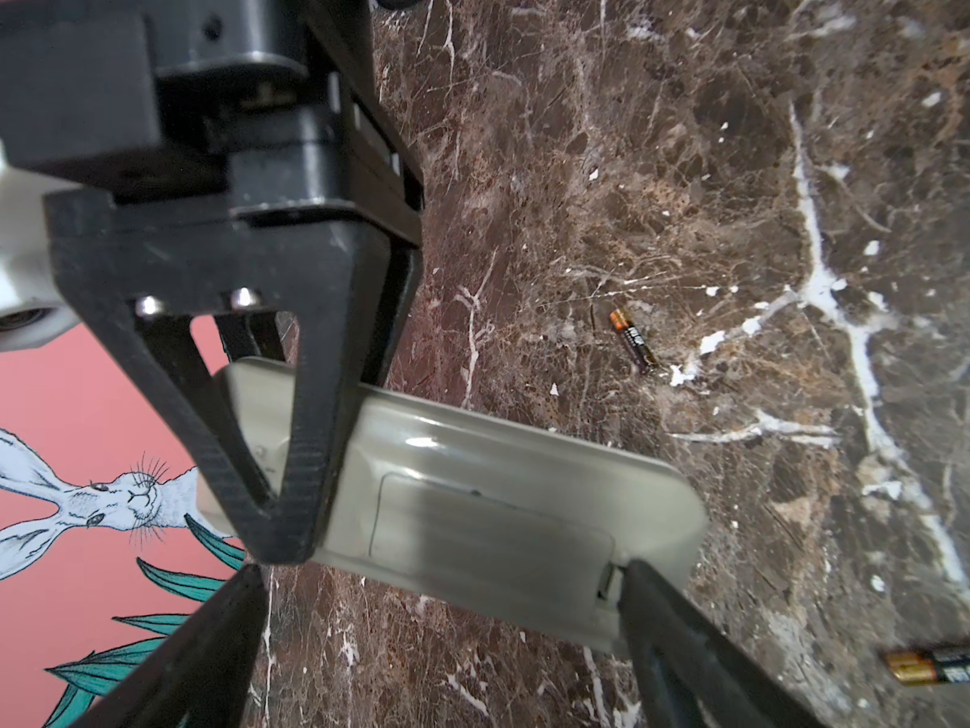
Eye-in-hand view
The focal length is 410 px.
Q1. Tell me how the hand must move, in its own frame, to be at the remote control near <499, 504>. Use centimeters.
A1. 1.5 cm to the right, 1.5 cm up, 0.9 cm forward

